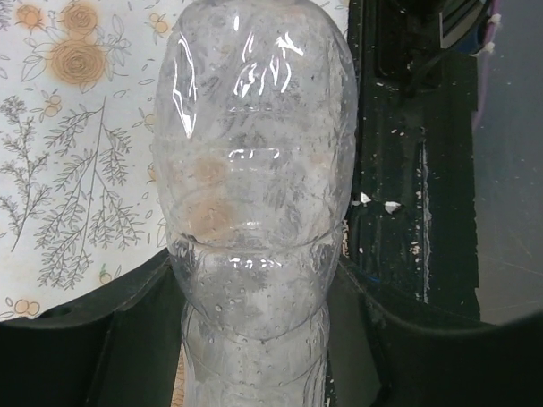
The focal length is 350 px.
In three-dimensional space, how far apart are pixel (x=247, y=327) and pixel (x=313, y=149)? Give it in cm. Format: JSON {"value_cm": 4.8}
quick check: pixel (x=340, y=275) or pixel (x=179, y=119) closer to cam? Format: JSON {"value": "pixel (x=179, y=119)"}
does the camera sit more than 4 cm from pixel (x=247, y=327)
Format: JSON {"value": true}
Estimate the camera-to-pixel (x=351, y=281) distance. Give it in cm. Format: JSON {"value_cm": 9.9}
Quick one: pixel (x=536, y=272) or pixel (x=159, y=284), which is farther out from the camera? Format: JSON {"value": "pixel (x=536, y=272)"}
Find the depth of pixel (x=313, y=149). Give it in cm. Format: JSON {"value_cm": 8.0}
